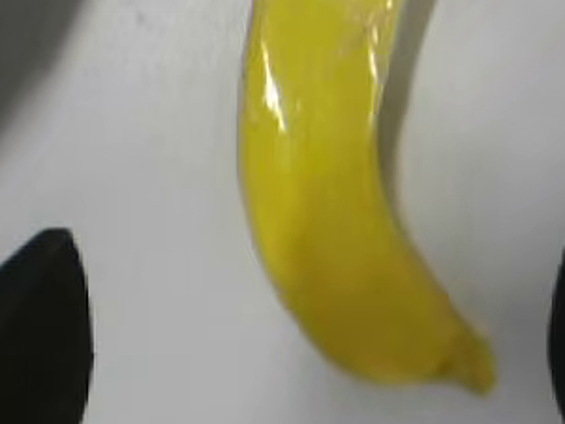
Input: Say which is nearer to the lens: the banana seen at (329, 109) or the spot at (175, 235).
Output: banana seen at (329, 109)
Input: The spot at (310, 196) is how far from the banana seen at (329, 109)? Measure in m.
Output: 0.019
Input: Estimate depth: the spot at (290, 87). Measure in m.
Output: 0.195
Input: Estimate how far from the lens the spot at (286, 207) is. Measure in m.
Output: 0.201
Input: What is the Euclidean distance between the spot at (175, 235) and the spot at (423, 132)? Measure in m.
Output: 0.065
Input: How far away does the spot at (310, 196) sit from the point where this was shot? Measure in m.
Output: 0.200
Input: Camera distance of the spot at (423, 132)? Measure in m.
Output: 0.209
